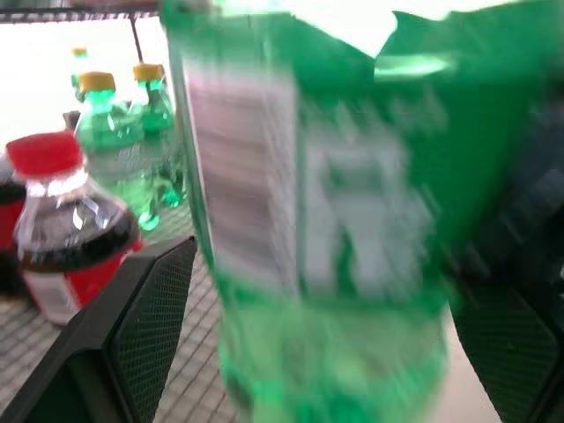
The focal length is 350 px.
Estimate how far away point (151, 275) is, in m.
0.069
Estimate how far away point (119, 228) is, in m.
0.191
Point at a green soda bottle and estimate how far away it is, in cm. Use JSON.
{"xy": [152, 101], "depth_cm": 36.6}
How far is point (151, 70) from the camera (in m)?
0.358
